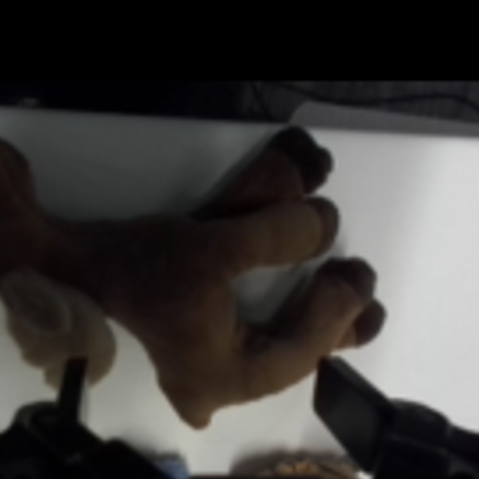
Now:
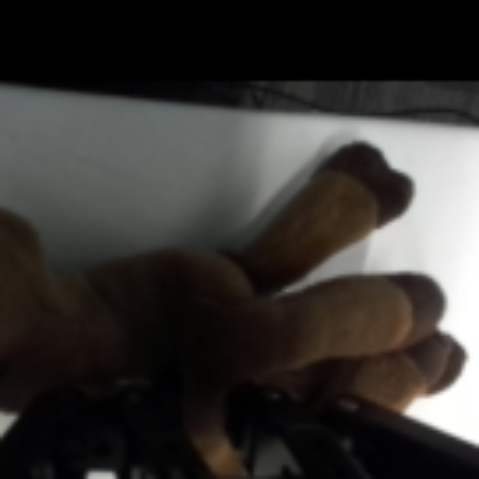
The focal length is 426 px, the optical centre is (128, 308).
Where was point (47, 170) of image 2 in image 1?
[58, 160]
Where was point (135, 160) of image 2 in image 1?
[122, 151]
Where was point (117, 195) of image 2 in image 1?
[110, 178]
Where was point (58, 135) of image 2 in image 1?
[65, 134]
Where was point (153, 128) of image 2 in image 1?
[135, 128]
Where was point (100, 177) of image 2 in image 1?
[96, 165]
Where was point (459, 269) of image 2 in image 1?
[377, 233]
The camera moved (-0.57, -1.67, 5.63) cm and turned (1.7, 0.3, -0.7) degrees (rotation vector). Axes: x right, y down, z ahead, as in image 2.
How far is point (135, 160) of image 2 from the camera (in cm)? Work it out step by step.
Match in image 1: (122, 151)
Lens distortion: small
Corrected for the turn = (122, 151) rotated by (-1.7, -0.3, 0.7) degrees = (122, 165)
Parallax in x = 122 - 135 = -13 px
Pixels from centre = 122 - 128 = -6 px
Depth = (focal length * move right - pixels from centre * move ahead) / parallax = (426 * (-0.57) - (-6) * 5.63) / (-13) = (-242.82 - (-33.78)) / (-13) = -209.04 / (-13) = 16.1 cm
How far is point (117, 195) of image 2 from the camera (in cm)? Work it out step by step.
Match in image 1: (110, 178)
Lens distortion: small
Corrected for the turn = (110, 178) rotated by (-1.7, -0.3, 0.7) degrees = (109, 191)
Parallax in x = 109 - 117 = -8 px, too small to triangulate
Depth by eye: about 15.5 cm
